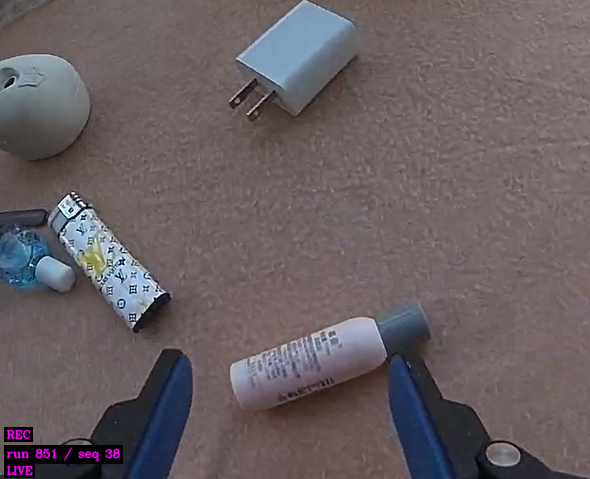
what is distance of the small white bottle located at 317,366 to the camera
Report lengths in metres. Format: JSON {"estimate_m": 0.155}
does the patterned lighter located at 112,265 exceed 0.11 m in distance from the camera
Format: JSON {"estimate": true}
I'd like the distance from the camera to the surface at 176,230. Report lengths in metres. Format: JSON {"estimate_m": 0.204}
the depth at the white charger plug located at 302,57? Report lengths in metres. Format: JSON {"estimate_m": 0.190}
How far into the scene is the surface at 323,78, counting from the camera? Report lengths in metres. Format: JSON {"estimate_m": 0.201}
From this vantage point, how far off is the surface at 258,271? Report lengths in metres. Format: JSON {"estimate_m": 0.189}
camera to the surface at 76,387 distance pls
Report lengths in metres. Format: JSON {"estimate_m": 0.191}
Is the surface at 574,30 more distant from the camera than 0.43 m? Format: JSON {"estimate": false}
